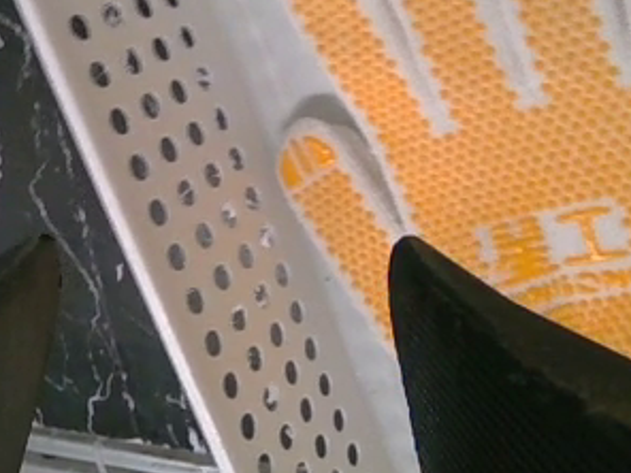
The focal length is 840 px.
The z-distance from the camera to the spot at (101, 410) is 0.405 m.
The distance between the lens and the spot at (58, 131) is 0.344 m.
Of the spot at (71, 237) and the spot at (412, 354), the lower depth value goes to the spot at (412, 354).
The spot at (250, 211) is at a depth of 0.287 m.
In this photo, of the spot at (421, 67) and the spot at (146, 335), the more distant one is the spot at (146, 335).
